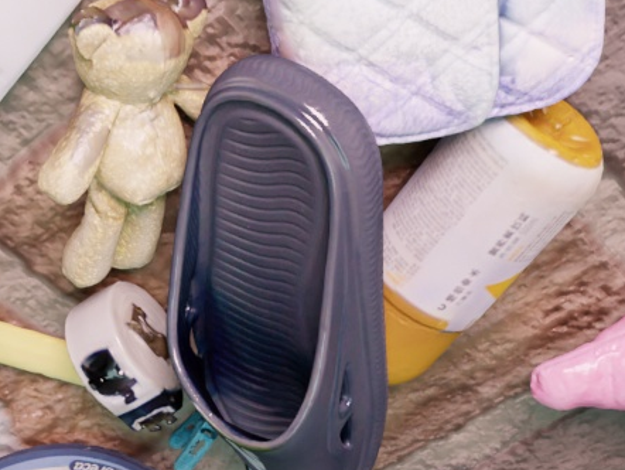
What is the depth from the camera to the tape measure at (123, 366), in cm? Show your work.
Edge pixels: (129, 282), (129, 427)
Actual size across the line of sight ≈ 7.4 cm
Size in pixels = 427 - 282 = 145 px
Focal length ≈ 1300 px
Distance = focal length · actual size / size in pixels = 1300 · 7.4 / 145 = 66.3 cm
